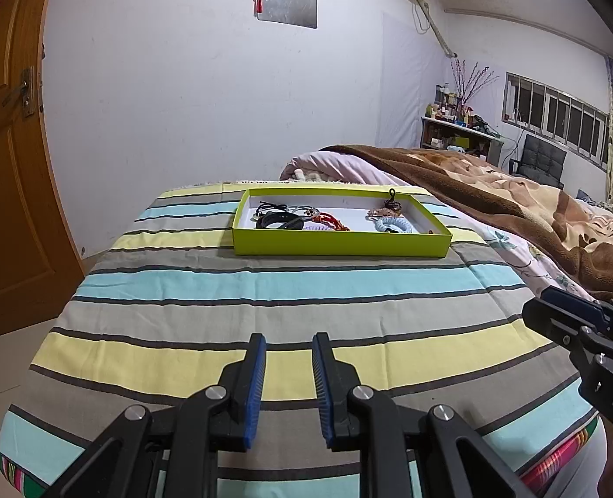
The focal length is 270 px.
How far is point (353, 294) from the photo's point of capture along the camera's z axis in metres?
0.26

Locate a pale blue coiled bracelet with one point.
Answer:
[392,225]

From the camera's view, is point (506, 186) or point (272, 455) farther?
point (506, 186)

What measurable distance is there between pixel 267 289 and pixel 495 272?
0.30 metres

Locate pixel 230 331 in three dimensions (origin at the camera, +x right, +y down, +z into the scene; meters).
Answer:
(-0.064, 0.068, 0.211)

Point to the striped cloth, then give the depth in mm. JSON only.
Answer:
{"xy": [292, 277], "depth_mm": 278}

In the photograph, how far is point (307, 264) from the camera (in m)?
0.30

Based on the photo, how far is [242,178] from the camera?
1.42 meters

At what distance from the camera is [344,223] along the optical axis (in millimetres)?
391

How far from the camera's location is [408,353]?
0.653 feet

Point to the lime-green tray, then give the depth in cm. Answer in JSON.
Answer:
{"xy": [342, 243], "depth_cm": 30.8}

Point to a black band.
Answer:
[277,217]

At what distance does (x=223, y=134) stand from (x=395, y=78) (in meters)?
1.47

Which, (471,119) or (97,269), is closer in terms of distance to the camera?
(97,269)

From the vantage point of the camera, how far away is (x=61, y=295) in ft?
2.42

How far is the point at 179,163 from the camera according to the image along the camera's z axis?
1168 millimetres

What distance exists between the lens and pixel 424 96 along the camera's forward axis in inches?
80.75

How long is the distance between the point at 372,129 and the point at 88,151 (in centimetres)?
181.9

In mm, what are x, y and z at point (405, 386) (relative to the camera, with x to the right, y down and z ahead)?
(76, 100, 171)

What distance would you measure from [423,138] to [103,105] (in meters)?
2.48

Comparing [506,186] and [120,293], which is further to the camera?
[506,186]
